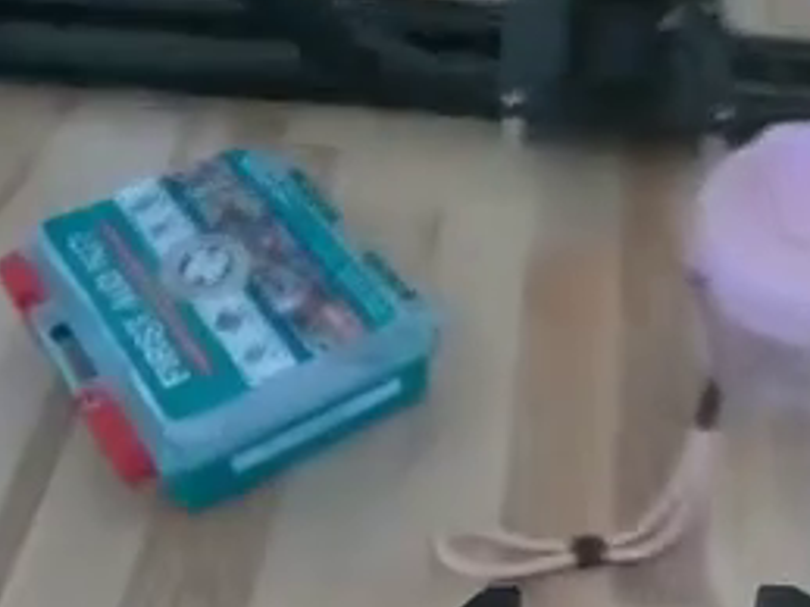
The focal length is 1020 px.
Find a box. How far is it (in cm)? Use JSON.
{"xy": [214, 317], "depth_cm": 39.1}
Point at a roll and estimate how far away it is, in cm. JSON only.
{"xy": [808, 251], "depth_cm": 37.8}
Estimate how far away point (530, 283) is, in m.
0.48
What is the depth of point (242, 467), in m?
0.38
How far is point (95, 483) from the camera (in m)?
0.40
